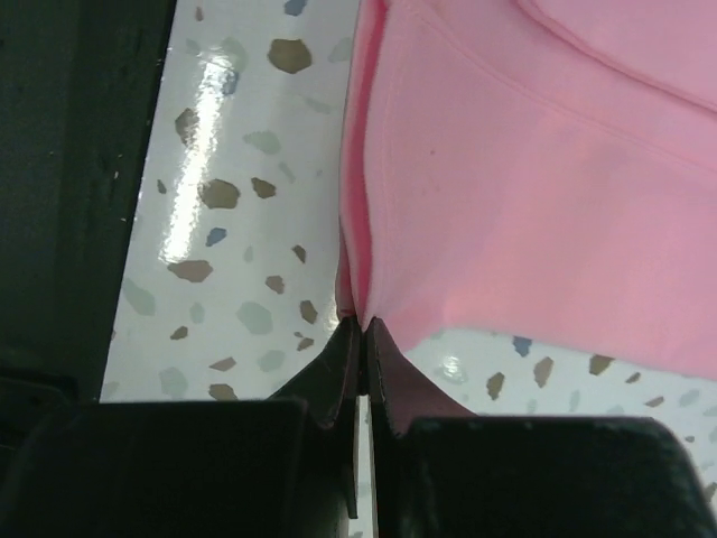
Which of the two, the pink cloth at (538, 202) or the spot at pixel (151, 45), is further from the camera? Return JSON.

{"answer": "pink cloth at (538, 202)"}

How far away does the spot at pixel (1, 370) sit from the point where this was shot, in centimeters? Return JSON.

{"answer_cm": 21.4}

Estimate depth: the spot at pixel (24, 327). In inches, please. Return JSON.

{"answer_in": 8.4}

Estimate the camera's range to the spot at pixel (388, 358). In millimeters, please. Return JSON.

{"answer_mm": 105}

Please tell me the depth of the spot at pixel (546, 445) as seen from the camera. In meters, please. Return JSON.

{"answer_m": 0.032}

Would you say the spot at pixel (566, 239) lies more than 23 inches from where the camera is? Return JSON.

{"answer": false}

